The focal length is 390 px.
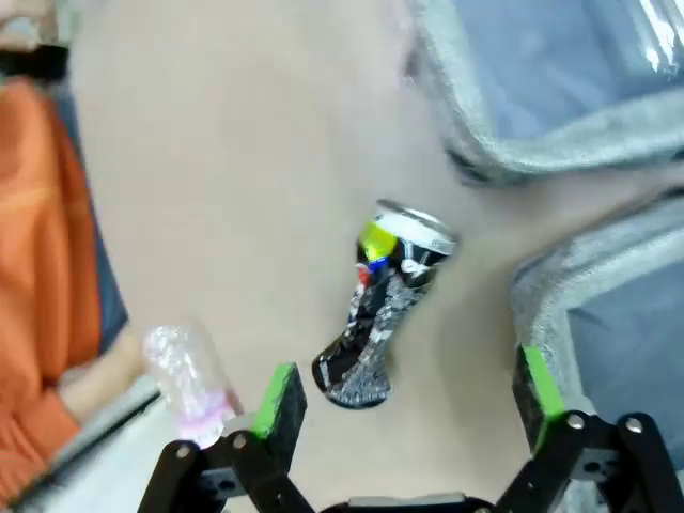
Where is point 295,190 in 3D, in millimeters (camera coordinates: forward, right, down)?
(271, -33, -51)

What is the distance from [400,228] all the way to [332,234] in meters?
0.080

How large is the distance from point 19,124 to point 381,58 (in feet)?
1.231

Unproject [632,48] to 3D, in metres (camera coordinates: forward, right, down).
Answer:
(0.166, 0.182, -0.134)

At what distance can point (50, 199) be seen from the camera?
312 millimetres

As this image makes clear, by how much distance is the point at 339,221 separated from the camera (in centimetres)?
26.6

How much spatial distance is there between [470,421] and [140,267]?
31.9 cm

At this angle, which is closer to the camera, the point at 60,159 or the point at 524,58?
the point at 524,58

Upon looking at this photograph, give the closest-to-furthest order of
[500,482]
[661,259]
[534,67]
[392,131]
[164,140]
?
[661,259] < [534,67] < [392,131] < [500,482] < [164,140]

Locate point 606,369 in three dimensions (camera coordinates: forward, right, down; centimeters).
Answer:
(21.7, 18.2, 7.4)

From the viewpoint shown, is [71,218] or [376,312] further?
[71,218]

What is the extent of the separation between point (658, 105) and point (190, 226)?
0.354 m

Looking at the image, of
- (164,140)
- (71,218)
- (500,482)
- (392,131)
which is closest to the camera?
(392,131)

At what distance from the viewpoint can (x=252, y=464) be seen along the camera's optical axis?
0.090 m

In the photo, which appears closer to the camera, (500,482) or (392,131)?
(392,131)

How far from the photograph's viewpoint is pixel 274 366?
0.308 meters

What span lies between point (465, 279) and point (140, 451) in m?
1.406

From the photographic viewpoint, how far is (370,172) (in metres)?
0.253

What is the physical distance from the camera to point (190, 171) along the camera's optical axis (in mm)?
296

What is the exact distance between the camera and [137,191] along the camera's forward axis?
12.58 inches

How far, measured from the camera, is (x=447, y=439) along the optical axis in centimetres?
27.4

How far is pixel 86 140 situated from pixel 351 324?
13.25 inches

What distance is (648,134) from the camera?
0.364 feet
